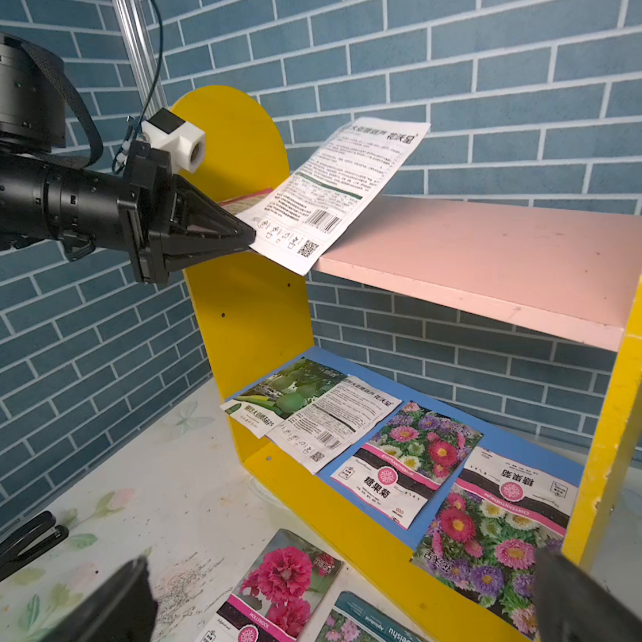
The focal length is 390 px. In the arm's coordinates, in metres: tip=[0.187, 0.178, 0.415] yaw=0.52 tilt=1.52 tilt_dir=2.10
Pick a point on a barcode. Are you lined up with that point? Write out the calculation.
Barcode: pixel (321, 220)
Going straight down, the gripper lands: below the picture
Offset right in the picture ≈ -0.012 m
Offset up in the picture ≈ 0.307 m
Picture right, in the arm's axes = (cos(yaw), sin(yaw)) = (cos(0.52), sin(0.52)) = (0.868, 0.497)
Picture up, in the arm's axes = (-sin(yaw), cos(yaw)) = (-0.497, 0.868)
Move = offset right × picture right + offset up × picture up = -0.012 × (0.868, 0.497) + 0.307 × (-0.497, 0.868) = (-0.163, 0.261) m
New position = tip + move = (0.187, 0.178) + (-0.163, 0.261) = (0.024, 0.439) m
Distance to move = √((-0.163)² + 0.261²) = 0.308 m
Lined up (within 0.02 m)? 0.308 ≥ 0.02, so no
